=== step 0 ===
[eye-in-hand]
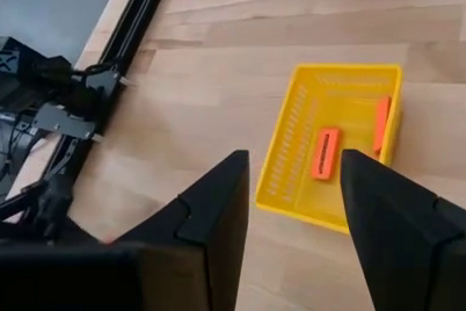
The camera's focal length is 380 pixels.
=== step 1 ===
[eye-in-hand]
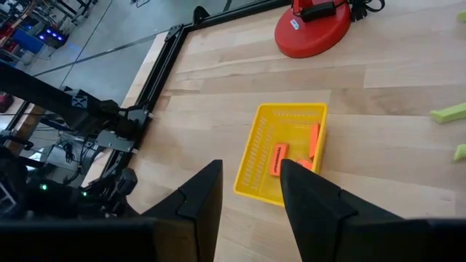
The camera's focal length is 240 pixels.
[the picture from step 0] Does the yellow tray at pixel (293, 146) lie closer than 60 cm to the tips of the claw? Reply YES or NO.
YES
